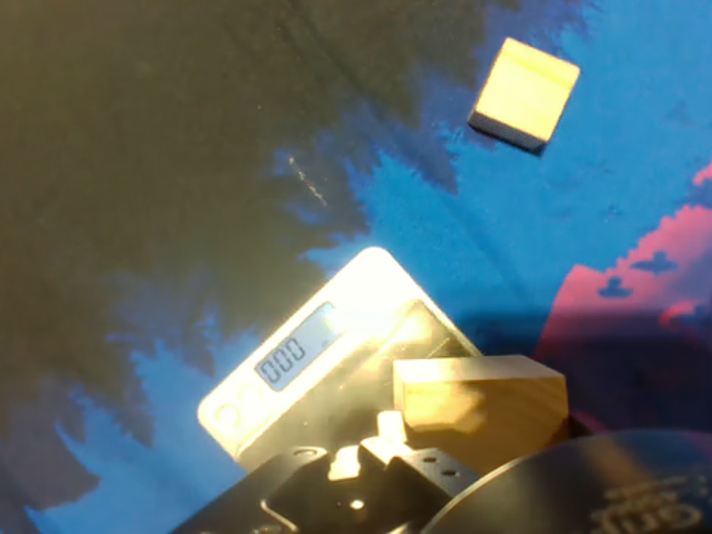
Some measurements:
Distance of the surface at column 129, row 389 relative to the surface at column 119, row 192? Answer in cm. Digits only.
8.5
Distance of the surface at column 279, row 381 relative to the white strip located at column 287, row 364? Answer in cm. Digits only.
0.8
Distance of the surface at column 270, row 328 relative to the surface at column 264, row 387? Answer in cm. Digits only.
2.6
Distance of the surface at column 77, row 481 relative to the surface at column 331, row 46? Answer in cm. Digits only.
21.6
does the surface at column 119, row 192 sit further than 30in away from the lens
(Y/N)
N
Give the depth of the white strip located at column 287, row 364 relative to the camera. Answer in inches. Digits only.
11.0
